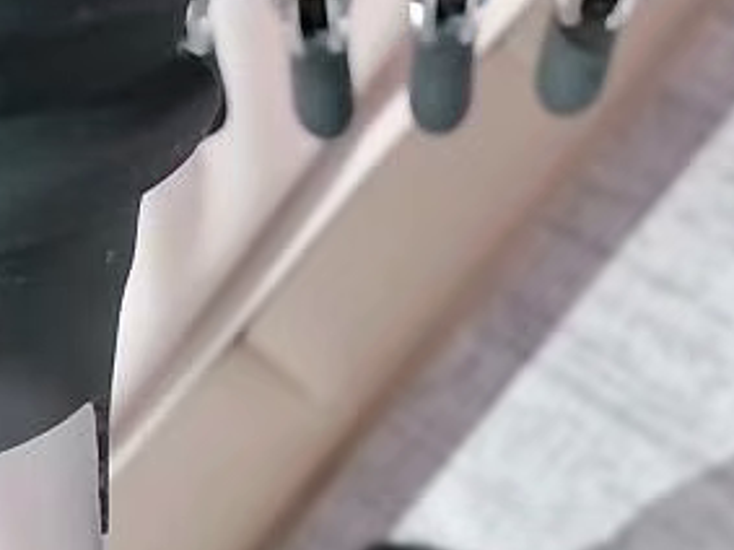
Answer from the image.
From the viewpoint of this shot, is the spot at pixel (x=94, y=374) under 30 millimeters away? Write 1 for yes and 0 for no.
0
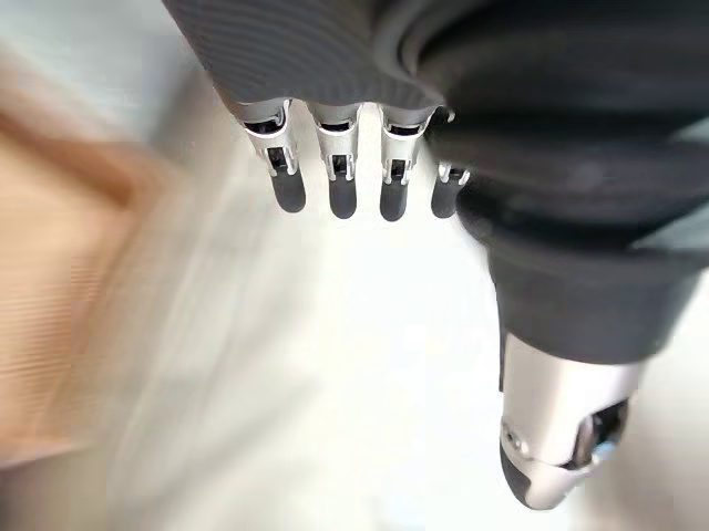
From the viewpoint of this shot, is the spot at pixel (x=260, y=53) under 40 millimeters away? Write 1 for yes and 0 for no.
0
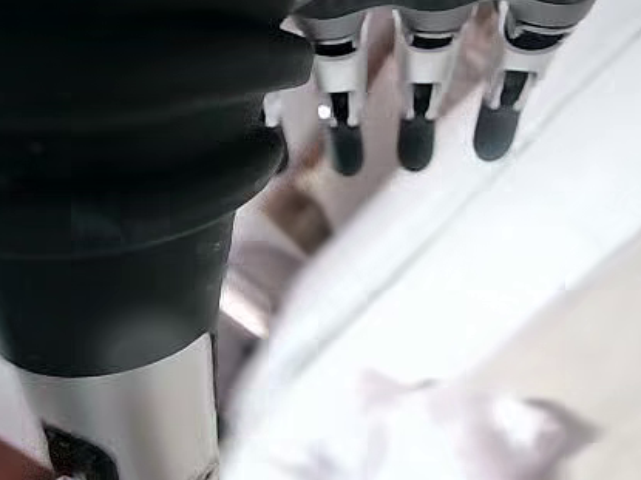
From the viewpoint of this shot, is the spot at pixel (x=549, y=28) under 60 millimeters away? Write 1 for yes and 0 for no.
0
